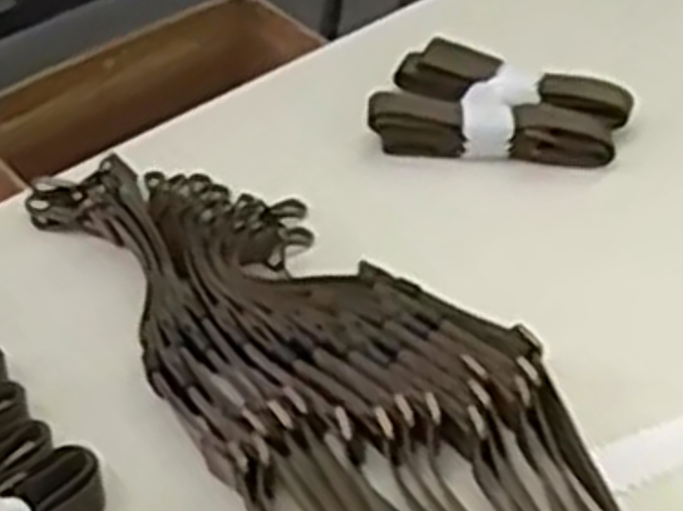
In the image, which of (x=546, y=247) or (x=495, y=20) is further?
(x=495, y=20)

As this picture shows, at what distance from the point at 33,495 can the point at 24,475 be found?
0.055 feet

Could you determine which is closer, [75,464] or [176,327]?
[75,464]

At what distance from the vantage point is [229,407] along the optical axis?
2.627ft

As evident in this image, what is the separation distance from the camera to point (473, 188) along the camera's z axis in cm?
102.9

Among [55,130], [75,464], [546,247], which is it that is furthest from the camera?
[55,130]

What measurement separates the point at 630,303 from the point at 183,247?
33.1 centimetres

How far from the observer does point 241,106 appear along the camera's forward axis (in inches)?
43.95

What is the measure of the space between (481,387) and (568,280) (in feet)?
0.557

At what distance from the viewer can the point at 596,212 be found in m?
1.014

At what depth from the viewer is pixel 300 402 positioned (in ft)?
2.636

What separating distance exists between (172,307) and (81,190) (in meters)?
0.152

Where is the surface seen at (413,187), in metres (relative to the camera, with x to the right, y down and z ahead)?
(0.058, -0.056, 1.033)

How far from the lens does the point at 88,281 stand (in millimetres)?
915

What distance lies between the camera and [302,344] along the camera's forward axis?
32.96 inches

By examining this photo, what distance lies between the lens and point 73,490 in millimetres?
731

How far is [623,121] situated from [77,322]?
493 millimetres

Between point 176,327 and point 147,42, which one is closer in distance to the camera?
point 176,327

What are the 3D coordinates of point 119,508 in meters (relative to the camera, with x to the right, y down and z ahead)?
(-0.140, 0.160, 0.765)

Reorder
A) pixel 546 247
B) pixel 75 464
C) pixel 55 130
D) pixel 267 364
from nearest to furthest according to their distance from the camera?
pixel 75 464, pixel 267 364, pixel 546 247, pixel 55 130

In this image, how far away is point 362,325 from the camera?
2.804ft

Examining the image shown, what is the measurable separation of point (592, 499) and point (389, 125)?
38.9cm

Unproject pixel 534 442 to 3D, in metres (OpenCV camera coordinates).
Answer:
(0.121, 0.119, 0.800)
